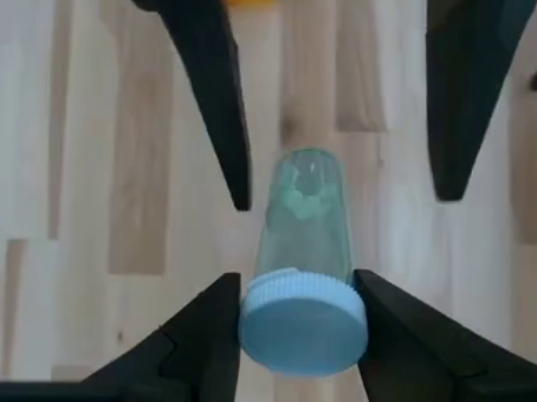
Edge to edge, the white cap @ (304, 318) spans 0.024 m.
The depth of the white cap @ (304, 318) is 0.084 m.
